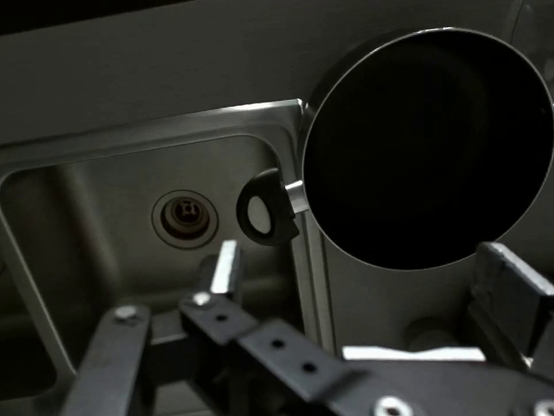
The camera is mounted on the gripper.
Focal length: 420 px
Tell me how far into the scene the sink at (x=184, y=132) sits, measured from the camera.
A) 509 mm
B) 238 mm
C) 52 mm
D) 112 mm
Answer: A) 509 mm
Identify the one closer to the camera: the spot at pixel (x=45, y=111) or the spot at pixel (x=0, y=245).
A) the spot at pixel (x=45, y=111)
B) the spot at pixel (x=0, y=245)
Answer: A) the spot at pixel (x=45, y=111)
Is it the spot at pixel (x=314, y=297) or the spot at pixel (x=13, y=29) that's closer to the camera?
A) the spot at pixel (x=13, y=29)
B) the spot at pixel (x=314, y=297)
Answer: A) the spot at pixel (x=13, y=29)
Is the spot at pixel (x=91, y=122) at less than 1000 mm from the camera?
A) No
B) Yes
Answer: B) Yes
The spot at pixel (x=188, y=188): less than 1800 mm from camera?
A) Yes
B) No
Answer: A) Yes
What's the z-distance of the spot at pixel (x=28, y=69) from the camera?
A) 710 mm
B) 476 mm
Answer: B) 476 mm
